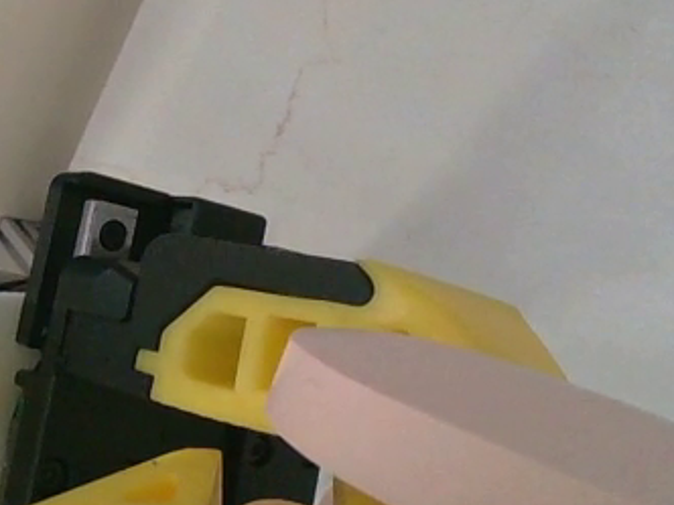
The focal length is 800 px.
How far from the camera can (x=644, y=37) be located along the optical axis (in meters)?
0.370

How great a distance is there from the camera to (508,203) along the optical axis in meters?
0.401

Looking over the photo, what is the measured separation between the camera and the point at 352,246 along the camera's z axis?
45.6 cm

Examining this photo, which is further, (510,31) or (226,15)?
(226,15)

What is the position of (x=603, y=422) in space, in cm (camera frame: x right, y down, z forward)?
(2.3, 1.5, 7.1)

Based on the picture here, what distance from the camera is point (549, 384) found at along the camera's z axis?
7.9 centimetres

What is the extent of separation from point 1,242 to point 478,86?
46.8 cm

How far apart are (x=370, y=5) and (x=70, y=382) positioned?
0.382 metres

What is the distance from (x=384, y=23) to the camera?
1.516ft

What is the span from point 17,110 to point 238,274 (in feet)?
1.983

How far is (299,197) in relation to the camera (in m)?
0.485

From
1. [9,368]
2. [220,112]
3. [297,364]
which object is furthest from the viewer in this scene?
[220,112]

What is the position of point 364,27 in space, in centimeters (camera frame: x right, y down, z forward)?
(1.6, -13.4, 47.1)

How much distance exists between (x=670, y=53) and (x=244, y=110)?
10.42 inches

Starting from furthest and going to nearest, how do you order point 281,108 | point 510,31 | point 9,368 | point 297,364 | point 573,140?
point 281,108
point 510,31
point 573,140
point 9,368
point 297,364

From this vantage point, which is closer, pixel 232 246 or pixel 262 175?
pixel 232 246

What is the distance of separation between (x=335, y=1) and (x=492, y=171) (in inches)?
6.29

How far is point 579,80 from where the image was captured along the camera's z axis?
0.387 m

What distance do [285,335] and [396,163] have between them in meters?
0.338

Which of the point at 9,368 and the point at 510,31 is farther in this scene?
the point at 510,31

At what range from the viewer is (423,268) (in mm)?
427

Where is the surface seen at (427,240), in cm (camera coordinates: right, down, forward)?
(4.7, -0.7, 42.7)

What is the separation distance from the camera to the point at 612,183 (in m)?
0.372
